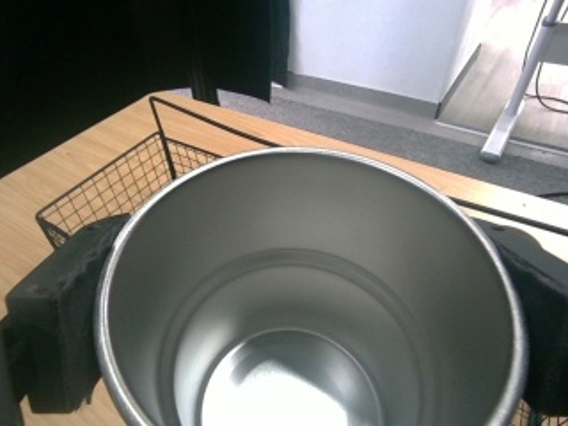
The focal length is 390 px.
which is deeper the basket @ (112, 185) or the point at (496, 293)
The basket @ (112, 185).

Report the depth value at the point at (180, 86).
62.6 inches.

The point at (418, 126) is how far from the camera?
69.6 inches.

Need the closer of the point at (394, 162) and the point at (270, 364) to the camera.
The point at (270, 364).

How far apart, point to point, are the basket @ (112, 185) and the point at (394, 162)?
13.4 inches.

